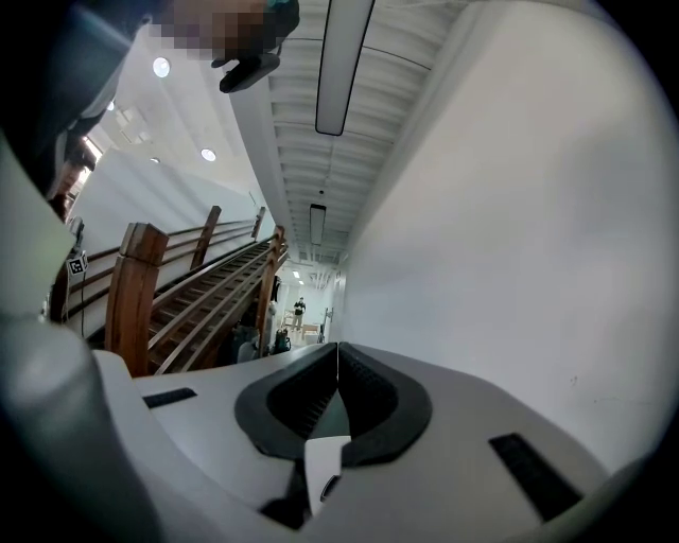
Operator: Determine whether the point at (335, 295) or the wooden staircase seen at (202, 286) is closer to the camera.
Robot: wooden staircase seen at (202, 286)
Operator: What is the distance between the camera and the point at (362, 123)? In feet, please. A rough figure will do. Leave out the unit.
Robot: 3
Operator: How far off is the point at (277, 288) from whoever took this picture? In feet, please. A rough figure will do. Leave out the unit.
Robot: 11
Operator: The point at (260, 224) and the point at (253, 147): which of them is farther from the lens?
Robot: point at (260, 224)
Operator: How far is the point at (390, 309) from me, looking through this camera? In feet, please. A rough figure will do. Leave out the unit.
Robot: 3
